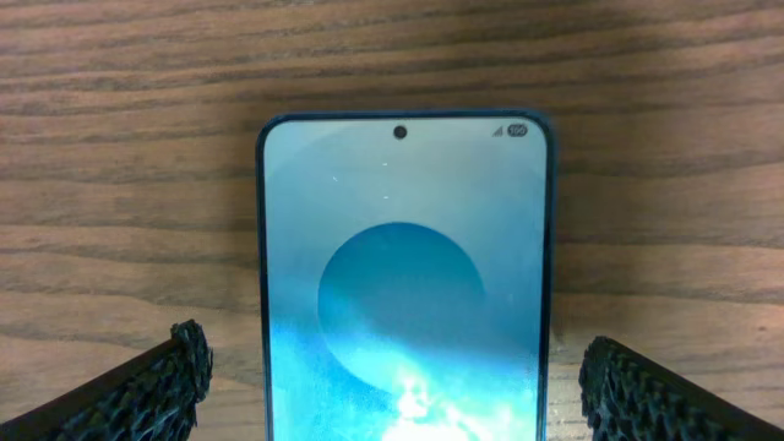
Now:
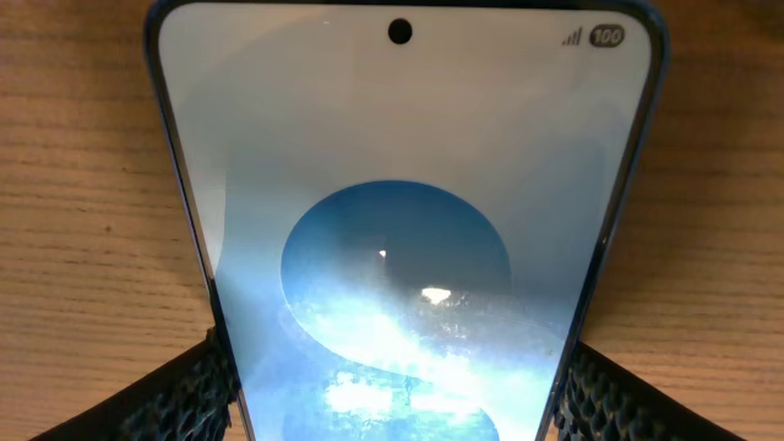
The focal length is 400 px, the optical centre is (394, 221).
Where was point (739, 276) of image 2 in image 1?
out of view
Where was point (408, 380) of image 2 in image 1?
out of view
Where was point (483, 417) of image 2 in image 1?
out of view
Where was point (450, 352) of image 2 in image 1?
out of view
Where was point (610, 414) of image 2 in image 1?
on the gripper
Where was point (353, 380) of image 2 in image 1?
out of view
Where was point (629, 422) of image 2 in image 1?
on the gripper
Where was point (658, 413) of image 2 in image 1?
on the gripper
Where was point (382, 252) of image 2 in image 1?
out of view
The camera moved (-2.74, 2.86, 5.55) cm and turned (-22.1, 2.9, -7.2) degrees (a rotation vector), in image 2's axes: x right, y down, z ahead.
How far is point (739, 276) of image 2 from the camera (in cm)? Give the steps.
In image 1: out of view, so can't triangulate
Depth ~ 8.3 cm
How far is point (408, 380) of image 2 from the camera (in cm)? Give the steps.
In image 1: out of view, so can't triangulate
Depth ~ 8.7 cm
